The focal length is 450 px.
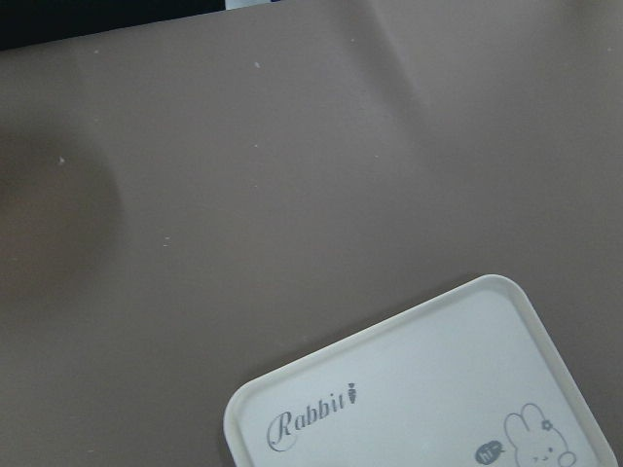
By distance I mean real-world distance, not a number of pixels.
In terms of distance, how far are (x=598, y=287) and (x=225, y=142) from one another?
1.337 feet

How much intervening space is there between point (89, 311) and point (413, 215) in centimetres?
31.3

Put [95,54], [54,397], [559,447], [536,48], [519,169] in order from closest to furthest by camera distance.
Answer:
[54,397] → [559,447] → [95,54] → [519,169] → [536,48]

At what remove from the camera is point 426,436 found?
0.396 metres

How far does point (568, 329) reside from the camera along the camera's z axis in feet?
1.465

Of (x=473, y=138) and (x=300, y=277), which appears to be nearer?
(x=300, y=277)

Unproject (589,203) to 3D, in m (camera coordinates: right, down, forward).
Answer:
(0.303, -0.035, 0.493)

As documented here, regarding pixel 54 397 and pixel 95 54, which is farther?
pixel 95 54

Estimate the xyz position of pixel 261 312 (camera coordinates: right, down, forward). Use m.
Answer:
(-0.045, 0.069, 0.407)

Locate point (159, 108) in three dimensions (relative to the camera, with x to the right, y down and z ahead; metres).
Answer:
(-0.152, -0.127, 0.450)

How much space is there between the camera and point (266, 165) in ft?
1.475

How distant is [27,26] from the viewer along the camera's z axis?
43.9cm

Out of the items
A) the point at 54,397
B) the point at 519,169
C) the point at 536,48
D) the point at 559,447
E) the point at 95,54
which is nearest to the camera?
the point at 54,397

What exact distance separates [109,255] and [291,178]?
0.182 meters

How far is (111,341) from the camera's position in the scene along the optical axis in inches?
15.02

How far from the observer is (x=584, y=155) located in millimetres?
512

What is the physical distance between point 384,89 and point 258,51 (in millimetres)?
143

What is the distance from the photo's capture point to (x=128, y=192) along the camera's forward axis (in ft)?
1.381

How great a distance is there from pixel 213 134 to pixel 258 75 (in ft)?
0.279

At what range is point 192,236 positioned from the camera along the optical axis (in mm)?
418

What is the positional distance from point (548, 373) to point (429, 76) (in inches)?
13.16

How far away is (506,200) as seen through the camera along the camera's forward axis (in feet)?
1.570

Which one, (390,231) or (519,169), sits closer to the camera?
(390,231)
